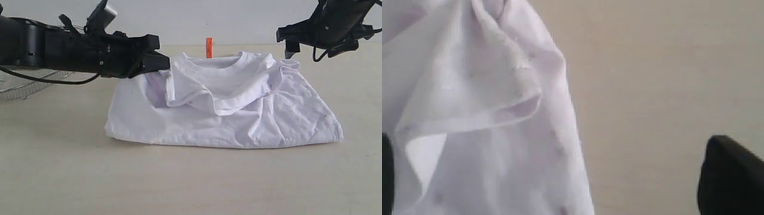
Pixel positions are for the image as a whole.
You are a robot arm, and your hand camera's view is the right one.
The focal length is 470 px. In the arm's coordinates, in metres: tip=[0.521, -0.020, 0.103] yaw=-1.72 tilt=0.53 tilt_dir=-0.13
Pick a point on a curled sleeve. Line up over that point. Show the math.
Curled sleeve: at (492, 62)
Spot straight below the gripper: (550, 152)
Offset right in the picture ~ -0.025 m
Offset up in the picture ~ 0.036 m
Picture right, in the arm's axes = (cos(yaw), sin(yaw)) = (cos(-1.72), sin(-1.72)) = (-0.149, -0.989)
Picture up, in the arm's axes = (-sin(yaw), cos(yaw)) = (0.989, -0.149)
Move = offset right * picture right + offset up * picture up = -0.025 * (-0.149, -0.989) + 0.036 * (0.989, -0.149) = (0.039, 0.019) m
Goal = tip + move = (0.521, -0.020) + (0.039, 0.019) = (0.560, -0.001) m
Distance to move = sqrt(0.039**2 + 0.019**2) = 0.043 m
Lined up to begin with (within 0.02 m)? 0.043 >= 0.02, so no
